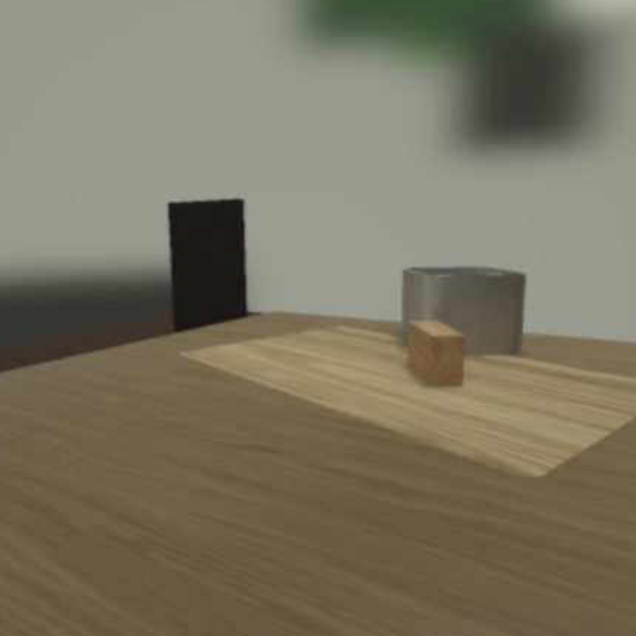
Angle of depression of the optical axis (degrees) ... 9
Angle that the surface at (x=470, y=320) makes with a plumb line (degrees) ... 0
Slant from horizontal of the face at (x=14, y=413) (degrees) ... 0
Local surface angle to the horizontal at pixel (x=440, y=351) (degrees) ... 90
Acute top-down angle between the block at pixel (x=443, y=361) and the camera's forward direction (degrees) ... 4
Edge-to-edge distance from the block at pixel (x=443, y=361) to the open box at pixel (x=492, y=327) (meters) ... 0.04
